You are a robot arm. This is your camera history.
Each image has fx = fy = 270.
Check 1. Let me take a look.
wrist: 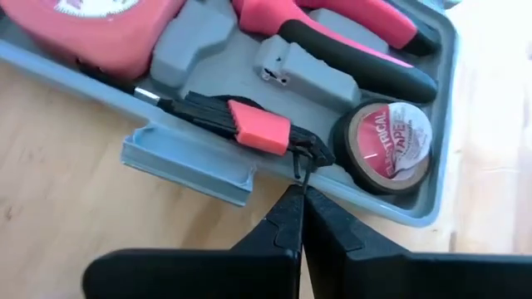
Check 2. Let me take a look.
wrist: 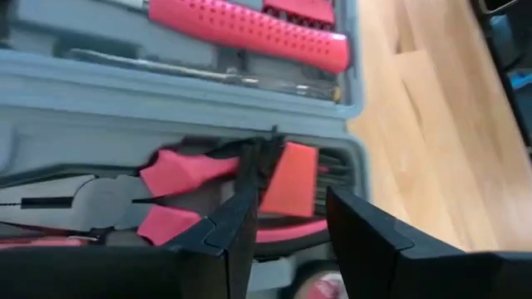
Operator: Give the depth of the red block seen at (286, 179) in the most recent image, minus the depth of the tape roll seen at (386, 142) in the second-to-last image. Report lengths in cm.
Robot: 2 cm
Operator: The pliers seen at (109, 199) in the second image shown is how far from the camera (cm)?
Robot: 12 cm
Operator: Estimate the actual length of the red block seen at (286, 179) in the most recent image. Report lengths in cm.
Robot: 4 cm
